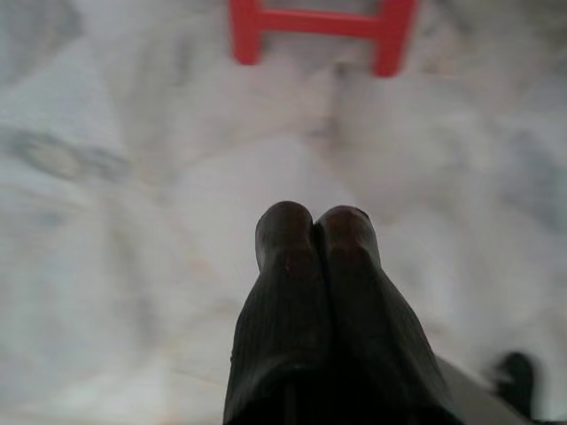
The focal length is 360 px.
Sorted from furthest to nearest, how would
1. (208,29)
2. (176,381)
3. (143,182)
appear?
(208,29)
(143,182)
(176,381)

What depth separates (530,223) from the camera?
67.4 centimetres

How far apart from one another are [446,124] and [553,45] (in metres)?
0.30

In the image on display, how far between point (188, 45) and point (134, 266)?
0.47 meters

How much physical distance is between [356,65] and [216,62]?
289mm

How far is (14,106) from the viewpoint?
74.6 cm

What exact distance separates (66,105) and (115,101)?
0.344 feet

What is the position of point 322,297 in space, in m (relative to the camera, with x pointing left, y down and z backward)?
(-0.007, 0.015, -0.061)

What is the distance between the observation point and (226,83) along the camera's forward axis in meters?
0.73

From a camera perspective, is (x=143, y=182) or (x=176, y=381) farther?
(x=143, y=182)

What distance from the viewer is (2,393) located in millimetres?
640

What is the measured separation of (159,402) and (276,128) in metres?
0.53

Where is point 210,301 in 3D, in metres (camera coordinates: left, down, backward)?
(0.125, 0.152, -0.597)

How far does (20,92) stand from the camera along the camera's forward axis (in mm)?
752

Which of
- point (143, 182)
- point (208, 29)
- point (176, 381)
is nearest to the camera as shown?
point (176, 381)

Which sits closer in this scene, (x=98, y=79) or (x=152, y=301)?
(x=152, y=301)

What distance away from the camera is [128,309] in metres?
0.62

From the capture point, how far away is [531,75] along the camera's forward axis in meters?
0.73

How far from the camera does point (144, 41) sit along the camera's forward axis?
0.75 m

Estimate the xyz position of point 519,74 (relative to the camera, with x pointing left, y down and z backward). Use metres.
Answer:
(-0.488, -0.284, -0.733)

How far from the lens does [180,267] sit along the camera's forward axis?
0.62 meters

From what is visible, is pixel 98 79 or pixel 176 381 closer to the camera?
pixel 176 381

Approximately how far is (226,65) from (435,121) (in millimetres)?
440
